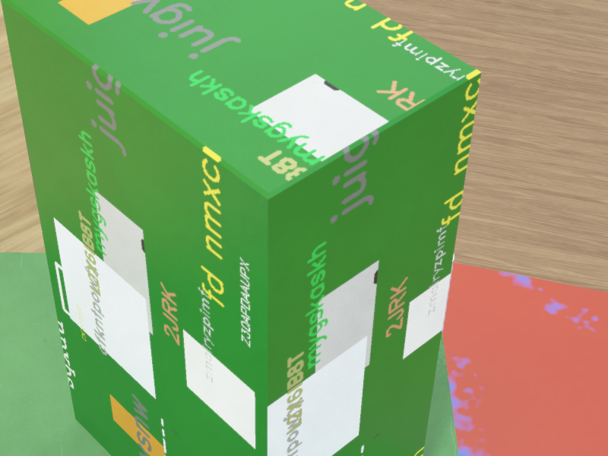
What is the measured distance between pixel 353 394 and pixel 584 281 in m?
1.53

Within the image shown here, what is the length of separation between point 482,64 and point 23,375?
1.86 m

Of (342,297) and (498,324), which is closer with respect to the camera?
(342,297)

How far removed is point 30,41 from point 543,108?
188.1 cm

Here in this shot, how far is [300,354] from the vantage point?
281 mm

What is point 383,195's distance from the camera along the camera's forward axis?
10.58 inches

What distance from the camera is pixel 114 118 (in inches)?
10.71

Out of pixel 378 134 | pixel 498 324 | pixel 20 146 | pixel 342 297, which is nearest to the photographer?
pixel 378 134

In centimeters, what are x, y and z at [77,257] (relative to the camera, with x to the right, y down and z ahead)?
(-6.3, 0.8, 33.0)

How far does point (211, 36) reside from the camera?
10.91 inches

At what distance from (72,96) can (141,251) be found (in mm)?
42

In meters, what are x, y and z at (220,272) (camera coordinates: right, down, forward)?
(-0.019, 0.010, 0.268)

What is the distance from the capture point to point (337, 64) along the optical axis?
0.887ft

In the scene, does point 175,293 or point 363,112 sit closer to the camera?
point 363,112

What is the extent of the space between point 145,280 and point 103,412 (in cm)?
8.9

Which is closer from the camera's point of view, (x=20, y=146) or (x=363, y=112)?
(x=363, y=112)

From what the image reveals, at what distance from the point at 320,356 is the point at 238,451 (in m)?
0.04

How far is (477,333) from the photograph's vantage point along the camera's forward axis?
2.496 feet

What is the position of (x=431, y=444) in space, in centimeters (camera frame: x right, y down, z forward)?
(4.3, 7.2, 39.8)

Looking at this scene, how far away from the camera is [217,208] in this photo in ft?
0.84

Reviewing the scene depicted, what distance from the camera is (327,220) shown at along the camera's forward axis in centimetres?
25.8

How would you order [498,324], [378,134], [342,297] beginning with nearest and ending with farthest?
[378,134] < [342,297] < [498,324]

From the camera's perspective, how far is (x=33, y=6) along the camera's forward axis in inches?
11.21
